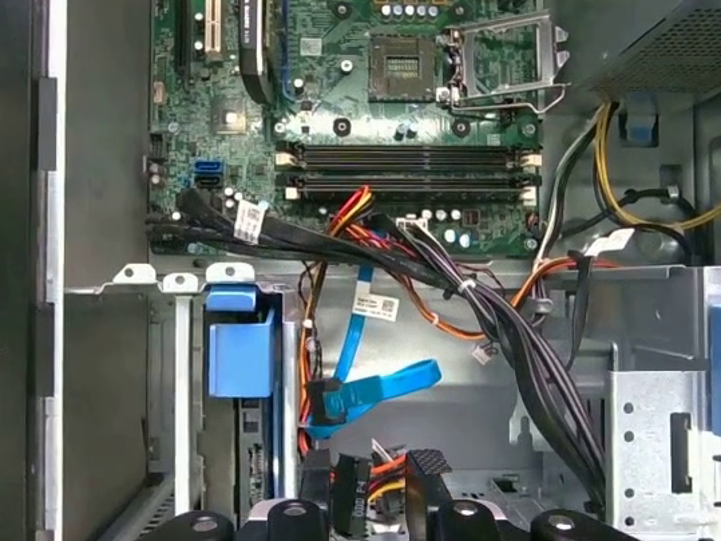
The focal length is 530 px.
Prompt: By what amount is pixel [237, 119] deeper than pixel [118, 462]?
Response: It's 0.057 m deeper.

Prompt: By what amount is pixel [462, 252] deeper than pixel [14, 379]?
Response: It's 0.167 m deeper.

Prompt: By what amount is pixel [265, 145] deeper than pixel [673, 459]?
Response: It's 0.137 m deeper.

